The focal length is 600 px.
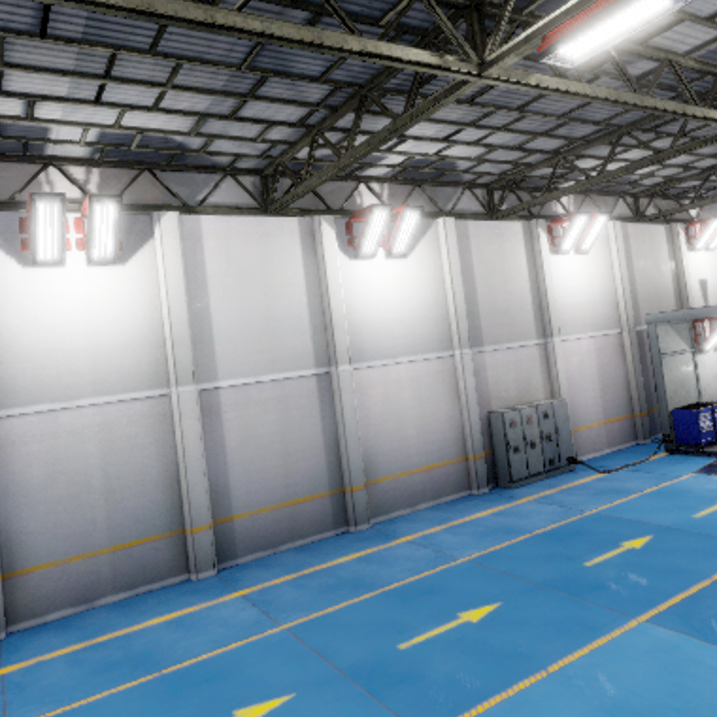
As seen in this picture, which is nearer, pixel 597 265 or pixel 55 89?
pixel 55 89

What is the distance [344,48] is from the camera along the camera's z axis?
22.9 feet

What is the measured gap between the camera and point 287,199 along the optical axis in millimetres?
13657

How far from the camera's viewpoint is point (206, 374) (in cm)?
1371

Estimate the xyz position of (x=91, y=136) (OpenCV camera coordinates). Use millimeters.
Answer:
(-5192, -4339, 11506)

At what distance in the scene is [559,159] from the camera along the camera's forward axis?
1630 cm

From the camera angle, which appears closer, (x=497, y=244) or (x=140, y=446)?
(x=140, y=446)

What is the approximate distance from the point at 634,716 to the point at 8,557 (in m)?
10.7

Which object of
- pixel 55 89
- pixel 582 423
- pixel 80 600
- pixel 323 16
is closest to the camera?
pixel 323 16

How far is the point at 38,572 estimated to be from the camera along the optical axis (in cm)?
1184

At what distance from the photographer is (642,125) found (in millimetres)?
14223

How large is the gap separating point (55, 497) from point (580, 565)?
33.3 ft

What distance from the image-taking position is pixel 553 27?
7076 mm

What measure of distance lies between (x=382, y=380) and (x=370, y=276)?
280 centimetres

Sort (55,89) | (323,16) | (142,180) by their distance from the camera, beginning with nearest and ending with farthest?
(323,16) → (55,89) → (142,180)

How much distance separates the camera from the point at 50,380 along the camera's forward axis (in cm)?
1206

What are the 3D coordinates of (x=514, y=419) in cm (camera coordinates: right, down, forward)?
(452, 173, 1766)

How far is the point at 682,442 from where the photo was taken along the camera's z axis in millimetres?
19265

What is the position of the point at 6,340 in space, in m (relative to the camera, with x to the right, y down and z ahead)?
(-6.82, -0.38, 11.69)

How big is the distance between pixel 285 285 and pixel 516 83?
307 inches

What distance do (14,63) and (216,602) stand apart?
9.78 m

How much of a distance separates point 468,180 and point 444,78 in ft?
24.5
